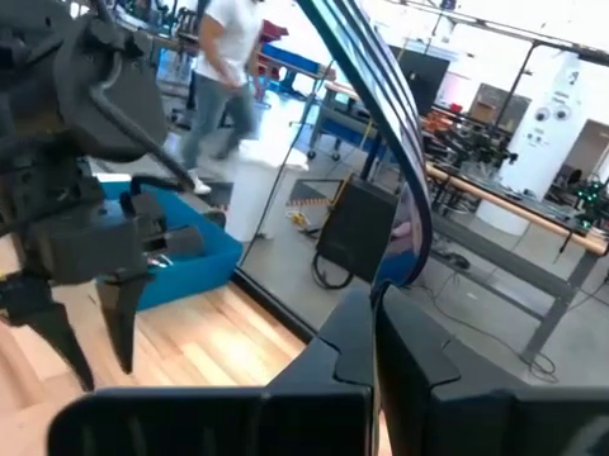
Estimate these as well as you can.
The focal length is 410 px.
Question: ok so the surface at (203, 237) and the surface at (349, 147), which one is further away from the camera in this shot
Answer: The surface at (349, 147)

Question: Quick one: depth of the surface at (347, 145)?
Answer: 481 cm

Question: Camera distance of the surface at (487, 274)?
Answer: 293 cm

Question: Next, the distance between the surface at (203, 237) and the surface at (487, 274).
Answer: 272 cm

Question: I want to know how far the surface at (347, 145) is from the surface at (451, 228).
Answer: 244 cm

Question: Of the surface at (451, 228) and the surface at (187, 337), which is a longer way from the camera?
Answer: The surface at (451, 228)

